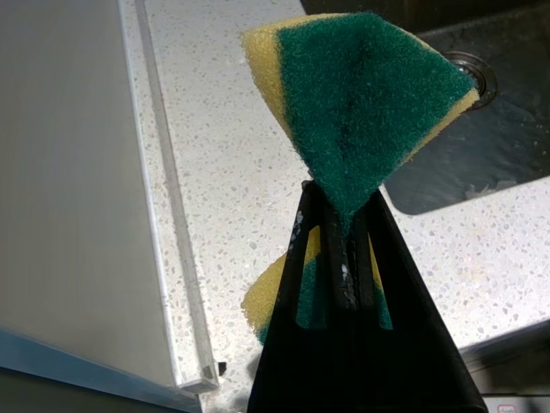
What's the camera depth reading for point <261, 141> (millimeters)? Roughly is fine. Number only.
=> 352
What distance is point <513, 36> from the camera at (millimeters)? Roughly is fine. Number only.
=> 690
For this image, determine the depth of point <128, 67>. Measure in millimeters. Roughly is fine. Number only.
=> 371
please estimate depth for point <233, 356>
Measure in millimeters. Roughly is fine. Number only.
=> 281
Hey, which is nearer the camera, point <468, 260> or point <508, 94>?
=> point <468, 260>
